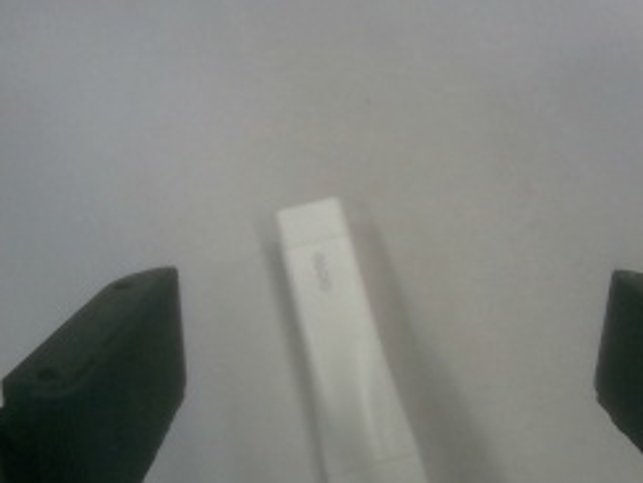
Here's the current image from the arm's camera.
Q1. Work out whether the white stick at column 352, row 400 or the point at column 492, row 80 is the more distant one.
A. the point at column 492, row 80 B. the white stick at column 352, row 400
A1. A.

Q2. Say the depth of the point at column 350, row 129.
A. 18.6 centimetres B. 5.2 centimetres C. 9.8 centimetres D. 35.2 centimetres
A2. A.

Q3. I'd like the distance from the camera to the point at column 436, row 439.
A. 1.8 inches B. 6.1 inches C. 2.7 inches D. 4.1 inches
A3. B.

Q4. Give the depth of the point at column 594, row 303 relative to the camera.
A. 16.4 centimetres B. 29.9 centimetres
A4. A.

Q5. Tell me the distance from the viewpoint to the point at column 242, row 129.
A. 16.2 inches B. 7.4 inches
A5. B.

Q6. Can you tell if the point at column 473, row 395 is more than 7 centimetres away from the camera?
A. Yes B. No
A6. A.

